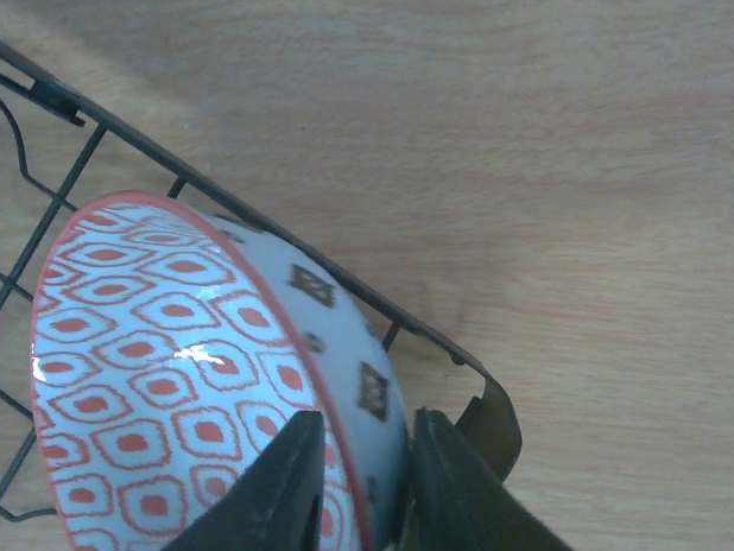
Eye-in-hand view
> What's the camera depth reading for the pink-red bowl at x=168, y=381?
About 13 centimetres.
> Give me the range from the camera to the surface at x=548, y=315.
Maybe 17 centimetres.
> Say how far the surface at x=548, y=315 is from the pink-red bowl at x=168, y=381.
It's about 13 centimetres.
> Is distance camera to the surface at x=37, y=228 smaller than 40 centimetres?
yes
> does the surface at x=158, y=343 sit further than 20 centimetres away from the lens
no
> Based on this photo, what's the distance between the surface at x=234, y=124 and the surface at x=158, y=343?
Approximately 10 centimetres.
> depth of the surface at x=506, y=51
The camera is 17 centimetres from the surface at x=506, y=51.
